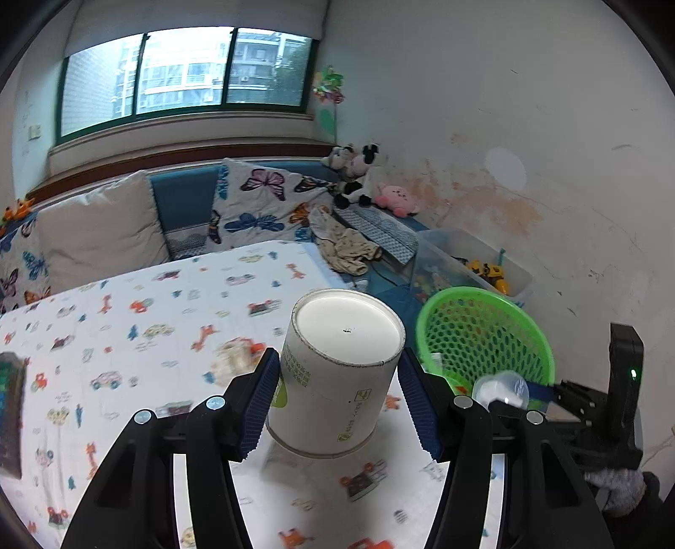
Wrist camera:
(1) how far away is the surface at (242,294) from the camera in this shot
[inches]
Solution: 16.2 in
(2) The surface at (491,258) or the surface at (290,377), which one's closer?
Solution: the surface at (290,377)
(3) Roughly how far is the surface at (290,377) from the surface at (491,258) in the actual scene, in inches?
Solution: 41.2 in
